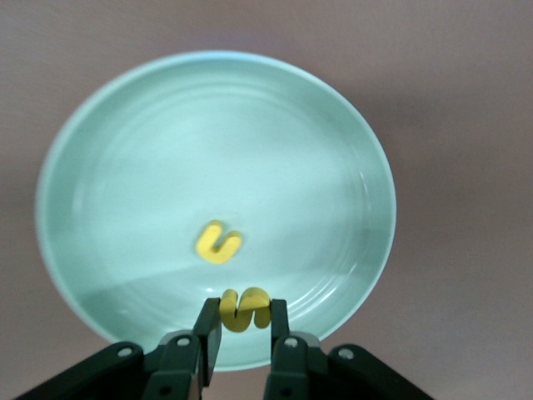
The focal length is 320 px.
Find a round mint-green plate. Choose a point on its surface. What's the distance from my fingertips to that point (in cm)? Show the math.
Where the fingertips would meet: at (247, 318), depth ≈ 16.4 cm
Round mint-green plate: at (237, 139), depth ≈ 18.4 cm
Ahead = object depth - fingertip depth = 18.4 - 16.4 = 2.0 cm
Right of the fingertips ≈ -0.7 cm
Down from the fingertips ≈ -9.5 cm
Straight-line distance = √(ahead² + right² + down²) = √(2.0² + (-0.7)² + (-9.5)²) = 9.7 cm
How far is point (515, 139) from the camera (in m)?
0.207
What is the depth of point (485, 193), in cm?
21.9
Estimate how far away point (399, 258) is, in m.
0.231
